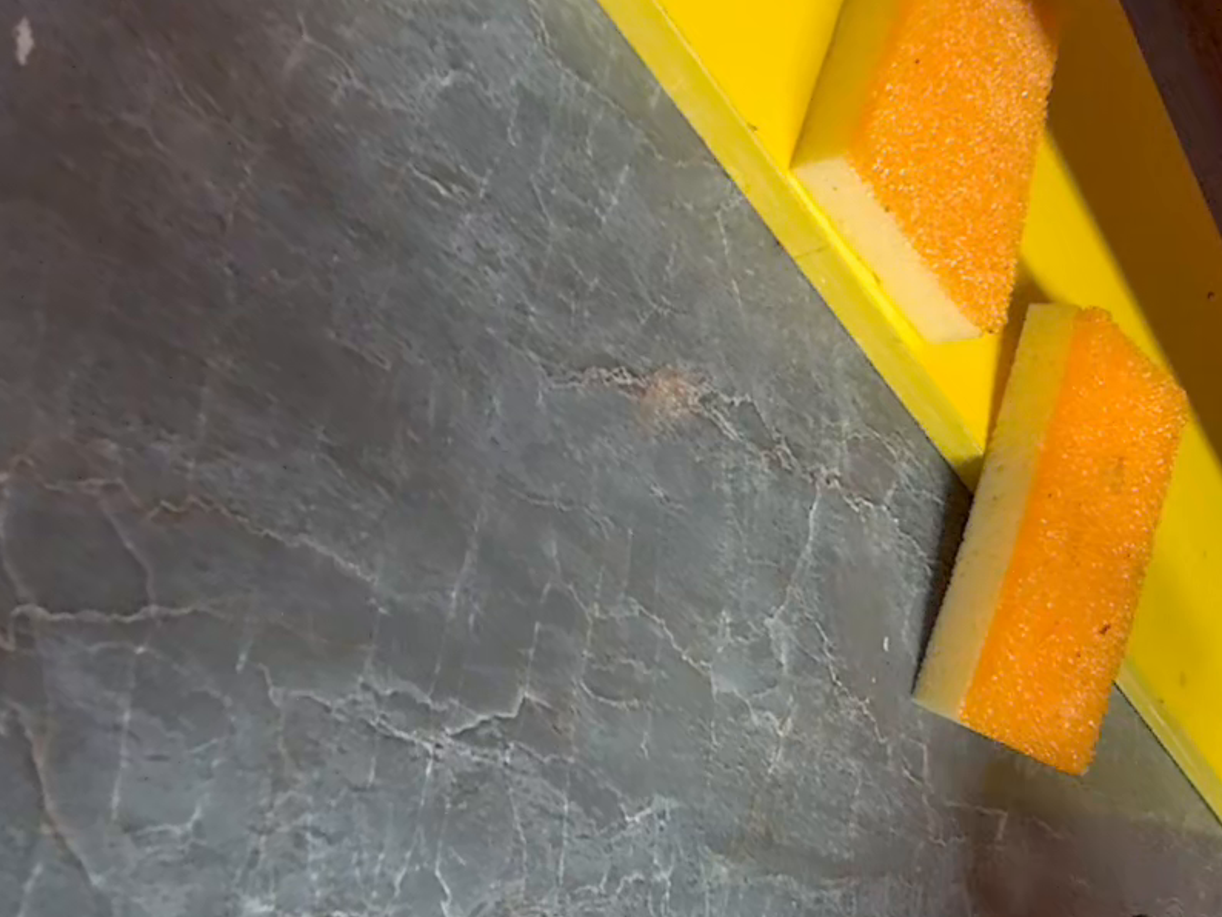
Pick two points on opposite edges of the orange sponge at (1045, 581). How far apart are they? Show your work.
Physical size ≈ 12.2 cm
Edges: (999, 740), (1119, 331)
Apparent size = √((1119 - 999)² + (740 - 331)²) = 426 px
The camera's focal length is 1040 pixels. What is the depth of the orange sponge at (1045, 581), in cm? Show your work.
Depth = focal length × physical size / apparent size = 1040 × 12.2 / 426 = 29.8 cm
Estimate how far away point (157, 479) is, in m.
0.16
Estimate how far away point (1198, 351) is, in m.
0.42
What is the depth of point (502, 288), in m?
0.20
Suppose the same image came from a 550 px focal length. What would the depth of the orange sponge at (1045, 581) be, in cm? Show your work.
Depth = focal length × physical size / apparent size = 550 × 12.2 / 426 = 15.8 cm
